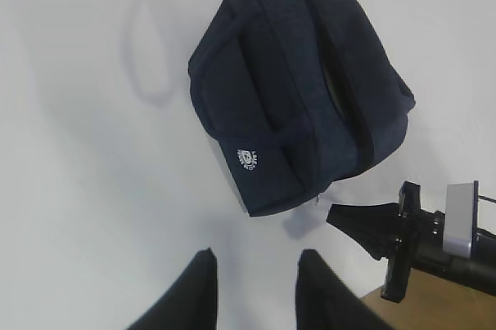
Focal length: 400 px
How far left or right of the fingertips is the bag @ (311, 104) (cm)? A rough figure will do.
4 centimetres right.

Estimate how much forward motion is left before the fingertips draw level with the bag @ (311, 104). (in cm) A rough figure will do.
Close to 22 centimetres.

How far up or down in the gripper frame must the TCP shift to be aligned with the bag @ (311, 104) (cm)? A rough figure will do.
1 centimetre up relative to the gripper axis.

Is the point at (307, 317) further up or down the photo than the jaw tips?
In the photo, the point at (307, 317) appears further down.

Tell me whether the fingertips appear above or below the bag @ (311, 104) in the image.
In the image, the fingertips are below the bag @ (311, 104).

